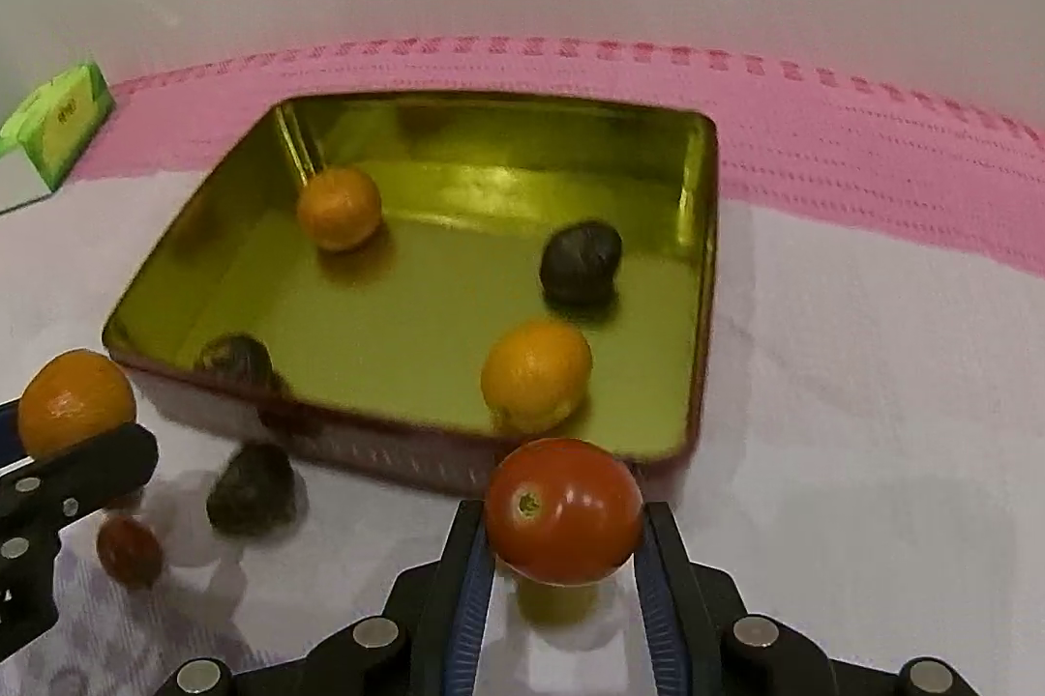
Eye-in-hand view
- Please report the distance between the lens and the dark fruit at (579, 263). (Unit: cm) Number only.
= 23.1
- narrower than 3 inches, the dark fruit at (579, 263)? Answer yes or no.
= yes
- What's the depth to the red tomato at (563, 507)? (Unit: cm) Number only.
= 10.2
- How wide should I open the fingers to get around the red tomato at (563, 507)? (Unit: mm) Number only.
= 29
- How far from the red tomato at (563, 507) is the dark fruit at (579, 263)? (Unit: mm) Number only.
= 144
